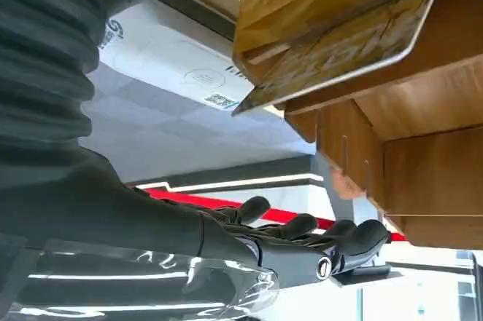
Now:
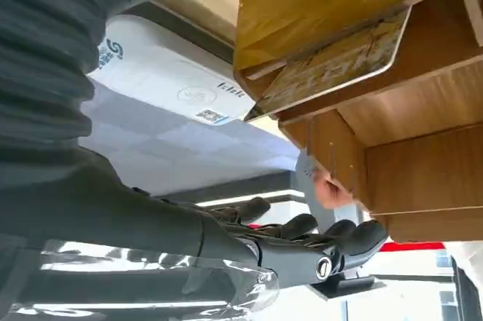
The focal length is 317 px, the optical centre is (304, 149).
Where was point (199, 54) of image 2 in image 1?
[204, 34]
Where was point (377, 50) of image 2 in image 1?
[394, 32]
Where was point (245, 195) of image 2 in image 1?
[265, 177]
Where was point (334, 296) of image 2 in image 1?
[349, 283]
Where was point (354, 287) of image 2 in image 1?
[369, 274]
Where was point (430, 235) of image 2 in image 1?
[451, 241]
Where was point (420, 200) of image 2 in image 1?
[442, 203]
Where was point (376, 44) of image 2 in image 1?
[394, 24]
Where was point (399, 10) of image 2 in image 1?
out of view
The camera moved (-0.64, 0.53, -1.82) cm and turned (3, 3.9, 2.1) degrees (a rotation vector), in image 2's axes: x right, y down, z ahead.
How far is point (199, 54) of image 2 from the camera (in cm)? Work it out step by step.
Match in image 1: (204, 34)
Lens distortion: small
Corrected for the turn = (204, 34) rotated by (-3, -3.9, -2.1) degrees = (178, 54)
Shift in x = 178 − 199 = -21 px
Pixels from centre = 178 − 304 = -126 px
Depth = (focal length × move right − pixels from centre × move ahead) / shift = (317 × (-0.64) − (-126) × (-1.82)) / (-21) = (-202.88 − 229.32) / (-21) = -432.2 / (-21) = 20.6 cm
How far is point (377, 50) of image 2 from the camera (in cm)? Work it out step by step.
Match in image 1: (394, 32)
Lens distortion: small
Corrected for the turn = (394, 32) rotated by (-3, -3.9, -2.1) degrees = (366, 50)
Shift in x = 366 − 377 = -11 px
Pixels from centre = 366 − 304 = 62 px
Depth = (focal length × move right − pixels from centre × move ahead) / shift = (317 × (-0.64) − 62 × (-1.82)) / (-11) = (-202.88 − (-112.84)) / (-11) = -90.04 / (-11) = 8.2 cm
